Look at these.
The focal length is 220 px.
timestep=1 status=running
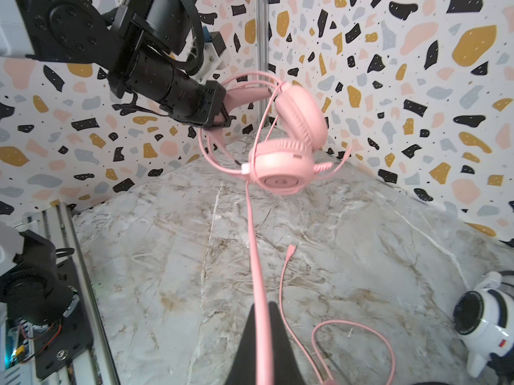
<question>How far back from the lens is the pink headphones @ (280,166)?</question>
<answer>29.4 centimeters</answer>
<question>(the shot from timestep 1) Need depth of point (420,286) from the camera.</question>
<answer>40.8 centimeters</answer>
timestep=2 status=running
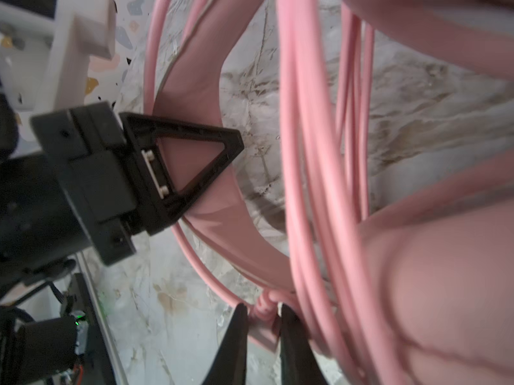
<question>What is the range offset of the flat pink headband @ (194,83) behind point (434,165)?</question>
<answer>2.3 centimeters</answer>
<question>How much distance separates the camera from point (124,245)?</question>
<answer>10.0 centimeters</answer>
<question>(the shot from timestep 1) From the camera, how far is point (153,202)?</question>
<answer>60.0 centimeters</answer>
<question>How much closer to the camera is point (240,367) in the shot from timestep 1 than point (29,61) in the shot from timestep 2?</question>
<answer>4.9 centimeters</answer>
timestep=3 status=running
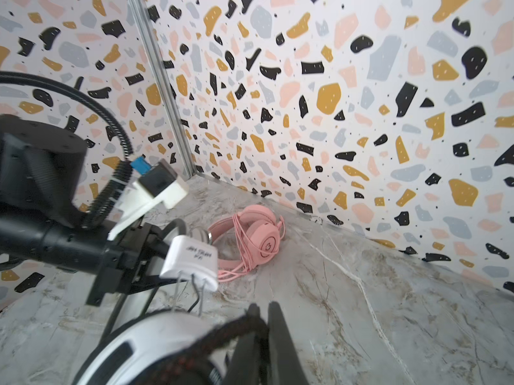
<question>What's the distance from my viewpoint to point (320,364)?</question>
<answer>38.8 centimeters</answer>
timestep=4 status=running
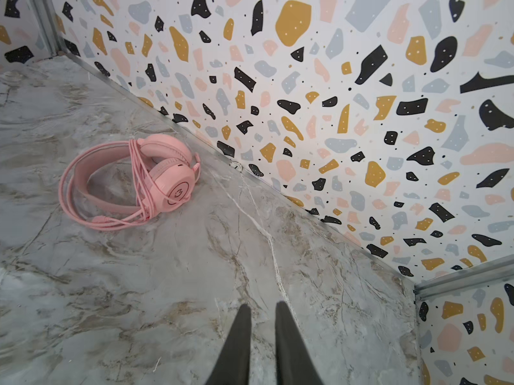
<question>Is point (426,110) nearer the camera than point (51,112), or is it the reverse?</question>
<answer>point (426,110)</answer>
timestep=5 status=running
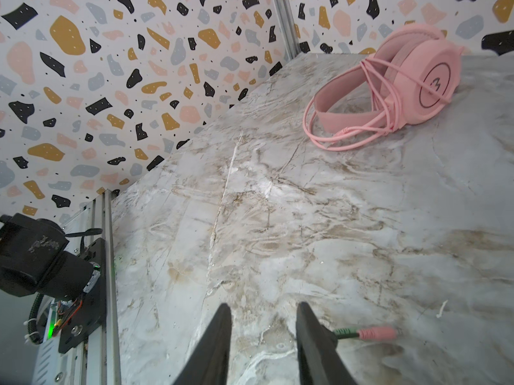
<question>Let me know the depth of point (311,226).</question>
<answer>28.7 centimeters</answer>
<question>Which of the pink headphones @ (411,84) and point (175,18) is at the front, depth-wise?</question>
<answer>the pink headphones @ (411,84)</answer>
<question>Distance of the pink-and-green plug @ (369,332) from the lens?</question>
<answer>19.5 centimeters</answer>
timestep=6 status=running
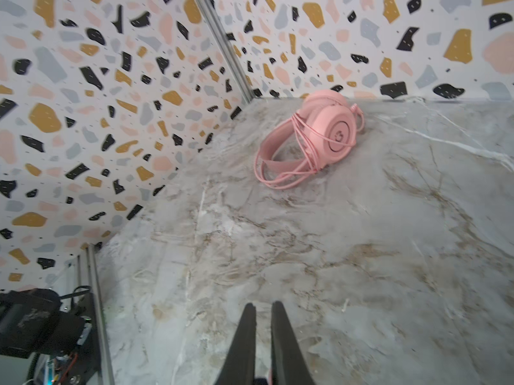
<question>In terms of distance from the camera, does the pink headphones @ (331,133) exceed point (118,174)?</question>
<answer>no</answer>
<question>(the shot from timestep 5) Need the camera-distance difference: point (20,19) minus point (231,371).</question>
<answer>22.4 centimeters</answer>
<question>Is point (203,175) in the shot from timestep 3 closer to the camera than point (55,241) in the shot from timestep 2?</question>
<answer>no</answer>
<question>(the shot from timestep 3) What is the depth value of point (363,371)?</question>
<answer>37.4 centimeters</answer>
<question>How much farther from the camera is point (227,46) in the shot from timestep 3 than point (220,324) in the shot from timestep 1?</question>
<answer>17.9 centimeters</answer>
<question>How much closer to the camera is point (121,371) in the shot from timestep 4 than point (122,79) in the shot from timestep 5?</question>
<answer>24.9 centimeters</answer>
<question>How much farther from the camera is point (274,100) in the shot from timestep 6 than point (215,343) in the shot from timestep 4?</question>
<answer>36.5 centimeters</answer>
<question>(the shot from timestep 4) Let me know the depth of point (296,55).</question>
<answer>39.2 centimeters</answer>
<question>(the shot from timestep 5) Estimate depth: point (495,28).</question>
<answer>35.2 centimeters</answer>
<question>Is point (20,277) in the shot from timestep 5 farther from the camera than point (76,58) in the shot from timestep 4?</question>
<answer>no</answer>
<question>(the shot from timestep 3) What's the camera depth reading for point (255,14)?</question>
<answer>48.0 centimeters</answer>
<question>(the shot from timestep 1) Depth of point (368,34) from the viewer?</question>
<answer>52.6 centimeters</answer>
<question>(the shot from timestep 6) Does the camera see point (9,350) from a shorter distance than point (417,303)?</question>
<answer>no</answer>
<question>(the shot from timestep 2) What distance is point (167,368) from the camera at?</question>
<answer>20.6 centimeters</answer>
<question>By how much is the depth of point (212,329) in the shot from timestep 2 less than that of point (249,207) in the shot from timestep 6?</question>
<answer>28.1 centimeters</answer>
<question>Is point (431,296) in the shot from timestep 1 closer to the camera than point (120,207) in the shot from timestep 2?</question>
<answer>no</answer>
